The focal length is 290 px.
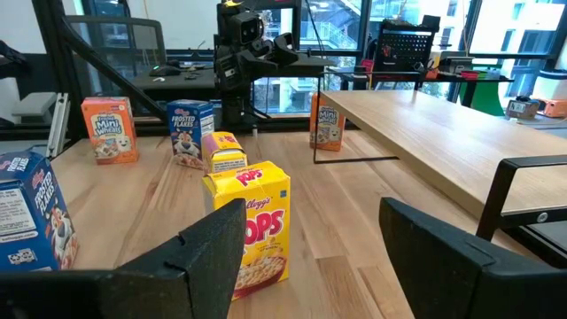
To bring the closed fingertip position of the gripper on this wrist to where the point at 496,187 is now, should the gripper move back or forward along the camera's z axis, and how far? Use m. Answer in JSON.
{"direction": "forward", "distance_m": 0.063}

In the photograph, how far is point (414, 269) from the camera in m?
0.08

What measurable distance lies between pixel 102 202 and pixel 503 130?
55.6 centimetres

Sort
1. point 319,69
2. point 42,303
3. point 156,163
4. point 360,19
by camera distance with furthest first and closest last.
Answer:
point 360,19, point 319,69, point 156,163, point 42,303

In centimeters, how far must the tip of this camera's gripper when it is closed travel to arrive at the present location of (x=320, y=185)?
40.2

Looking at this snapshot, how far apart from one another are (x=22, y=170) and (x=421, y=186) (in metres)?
0.54

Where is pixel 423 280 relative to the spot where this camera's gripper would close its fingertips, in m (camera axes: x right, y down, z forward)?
(0.025, 0.014, -0.032)

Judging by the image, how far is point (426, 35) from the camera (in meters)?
2.11

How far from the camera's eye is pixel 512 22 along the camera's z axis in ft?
11.46

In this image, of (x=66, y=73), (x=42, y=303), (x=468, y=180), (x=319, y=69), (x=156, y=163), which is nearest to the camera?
(x=42, y=303)

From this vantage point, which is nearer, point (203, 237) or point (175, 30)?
point (203, 237)

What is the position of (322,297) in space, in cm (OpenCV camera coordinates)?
(3.4, 14.0, 29.1)

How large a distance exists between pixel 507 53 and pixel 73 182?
4.63 metres

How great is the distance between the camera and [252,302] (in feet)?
0.93

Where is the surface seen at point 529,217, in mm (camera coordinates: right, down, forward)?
(152, 37, 180)

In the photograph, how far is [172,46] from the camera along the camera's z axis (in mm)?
3221

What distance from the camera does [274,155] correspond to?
0.63m

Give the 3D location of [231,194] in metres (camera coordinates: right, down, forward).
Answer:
(-0.048, 0.029, 0.241)

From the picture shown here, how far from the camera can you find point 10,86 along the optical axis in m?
2.99

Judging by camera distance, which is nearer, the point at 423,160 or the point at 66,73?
the point at 423,160

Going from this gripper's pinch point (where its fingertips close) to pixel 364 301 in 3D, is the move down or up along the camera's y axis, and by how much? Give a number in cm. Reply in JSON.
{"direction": "down", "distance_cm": 12.5}

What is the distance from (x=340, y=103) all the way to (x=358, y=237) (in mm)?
202

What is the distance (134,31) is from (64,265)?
1.54m

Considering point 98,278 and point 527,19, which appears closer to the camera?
point 98,278

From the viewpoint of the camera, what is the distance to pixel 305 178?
0.53m

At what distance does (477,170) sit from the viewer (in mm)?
232

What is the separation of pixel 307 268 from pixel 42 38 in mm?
691
